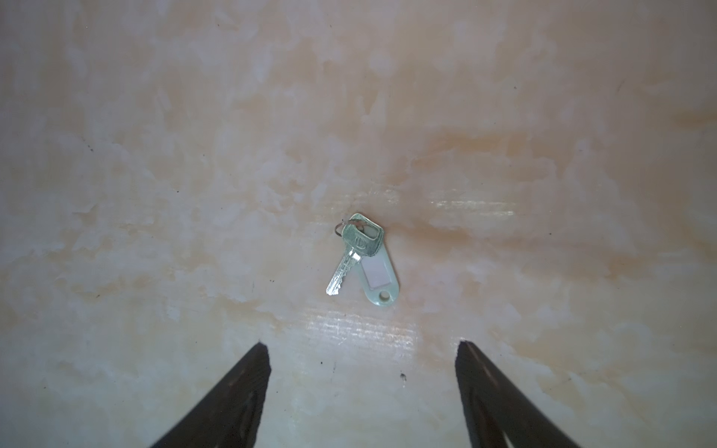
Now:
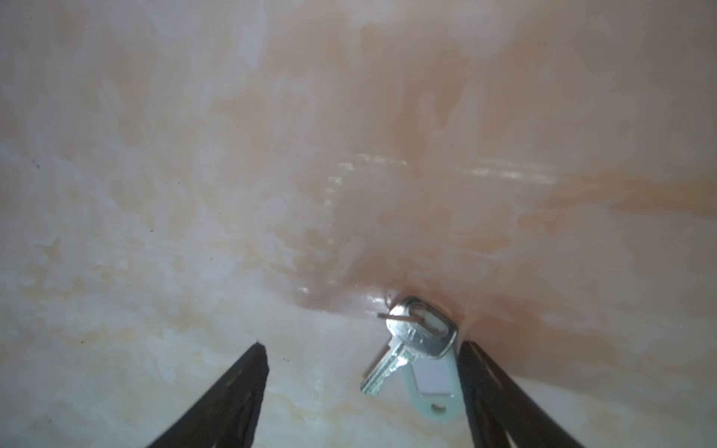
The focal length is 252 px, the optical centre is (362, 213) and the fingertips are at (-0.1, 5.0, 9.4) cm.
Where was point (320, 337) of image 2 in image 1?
[297, 257]
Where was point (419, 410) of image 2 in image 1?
[371, 300]
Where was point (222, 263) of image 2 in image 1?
[229, 210]
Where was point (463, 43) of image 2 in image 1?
[376, 71]
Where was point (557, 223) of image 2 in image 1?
[431, 163]
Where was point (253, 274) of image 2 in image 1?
[251, 216]
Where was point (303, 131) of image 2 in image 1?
[289, 119]
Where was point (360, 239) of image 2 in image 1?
[323, 184]
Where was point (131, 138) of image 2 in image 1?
[172, 126]
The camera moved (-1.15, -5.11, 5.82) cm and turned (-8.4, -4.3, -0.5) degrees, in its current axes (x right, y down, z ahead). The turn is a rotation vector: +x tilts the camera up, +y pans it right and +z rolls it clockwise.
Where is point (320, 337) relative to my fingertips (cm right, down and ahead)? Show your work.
Same point in image 1: (297, 257)
Lens distortion: small
With the camera's turn undone = (297, 257) rotated by (8.4, 4.3, 0.5) degrees = (317, 219)
Parallax in y = 219 - 337 = -118 px
Pixels from centre = 219 - 213 = 6 px
Depth = (focal length × move down - pixels from centre × move ahead) / parallax = (252 × (-5.11) - 6 × 5.82) / (-118) = (-1287.72 - 34.92) / (-118) = -1322.64 / (-118) = 11.2 cm
Right of the camera ≈ -1.9 cm
Down from the camera ≈ 5.2 cm
Offset = (right, down, depth) - fingertips = (-1.9, 5.2, 11.2) - (-0.1, 5.0, 9.4) = (-1.8, 0.2, 1.8) cm
Is that point where the fingertips would close? no
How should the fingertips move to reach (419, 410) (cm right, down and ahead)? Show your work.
Same point in image 1: (371, 300)
Lens distortion: small
With the camera's turn undone = (371, 300) rotated by (8.4, 4.3, 0.5) degrees = (389, 261)
Parallax in y = 261 - 410 = -149 px
Pixels from centre = 261 - 213 = 48 px
Depth = (focal length × move down - pixels from centre × move ahead) / parallax = (252 × (-5.11) - 48 × 5.82) / (-149) = (-1287.72 - 279.36) / (-149) = -1567.08 / (-149) = 10.5 cm
Right of the camera ≈ 2.4 cm
Down from the camera ≈ 7.7 cm
Offset = (right, down, depth) - fingertips = (2.4, 7.7, 10.5) - (-0.1, 5.0, 9.4) = (2.5, 2.7, 1.1) cm
Is that point where the fingertips would close? no
